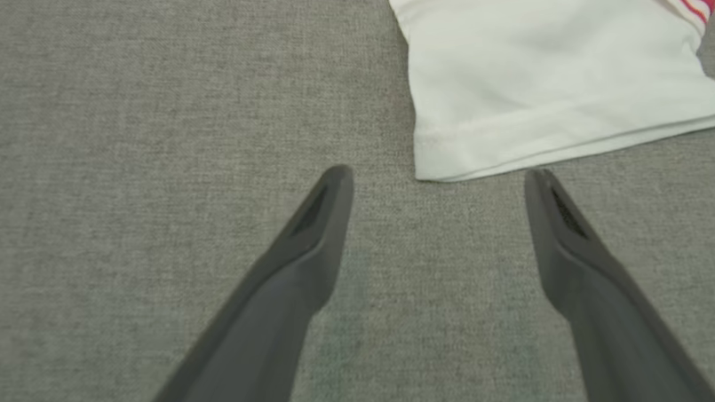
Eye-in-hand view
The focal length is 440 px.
point (13,160) camera range: 15.0 cm
estimated depth of point (425,313): 13.4 cm
proximity winner point (470,256) vs point (58,17): Point (470,256)
